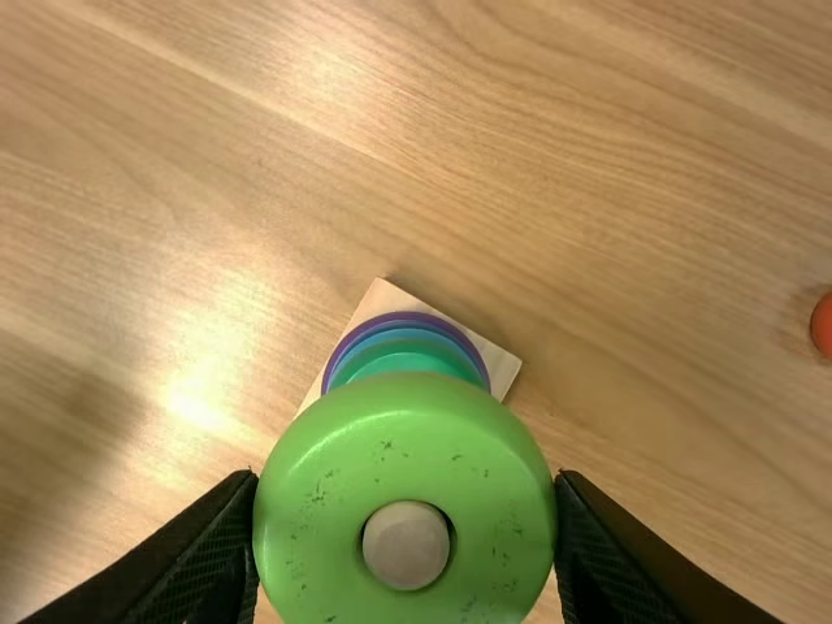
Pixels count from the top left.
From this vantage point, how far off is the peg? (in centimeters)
8.0
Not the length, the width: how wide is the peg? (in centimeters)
1.4
